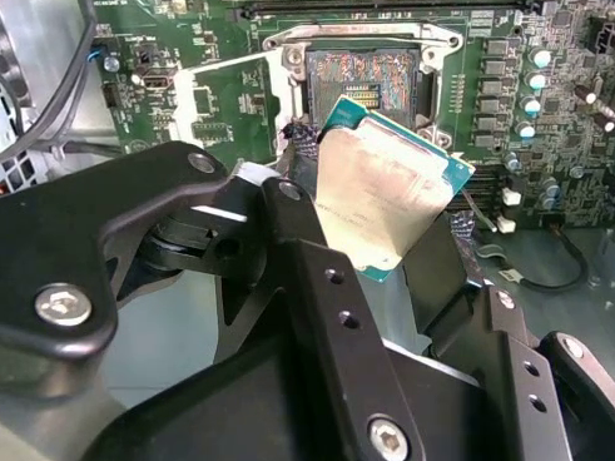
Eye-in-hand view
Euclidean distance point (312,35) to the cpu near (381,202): 5.5 inches
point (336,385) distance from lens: 2.6 inches
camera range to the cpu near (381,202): 5.8 inches
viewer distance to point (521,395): 3.2 inches
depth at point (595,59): 9.8 inches
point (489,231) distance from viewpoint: 12.4 inches
